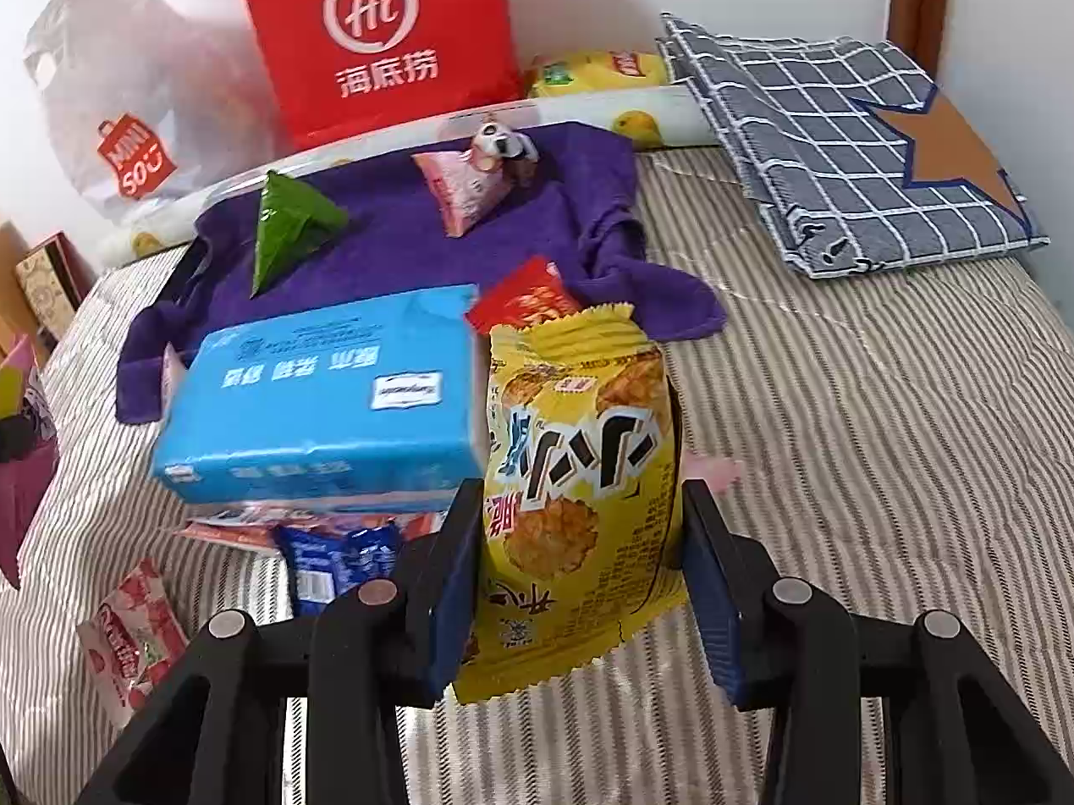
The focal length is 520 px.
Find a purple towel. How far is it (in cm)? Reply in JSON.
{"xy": [401, 236], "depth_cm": 34.7}
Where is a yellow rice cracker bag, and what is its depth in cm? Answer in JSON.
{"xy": [580, 488], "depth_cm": 8.7}
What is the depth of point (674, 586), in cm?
10.8
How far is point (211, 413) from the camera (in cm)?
17.9
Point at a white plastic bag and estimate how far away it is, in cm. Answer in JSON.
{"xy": [199, 118], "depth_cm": 34.8}
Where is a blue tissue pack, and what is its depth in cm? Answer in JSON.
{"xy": [349, 405], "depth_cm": 17.9}
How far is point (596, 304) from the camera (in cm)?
24.8
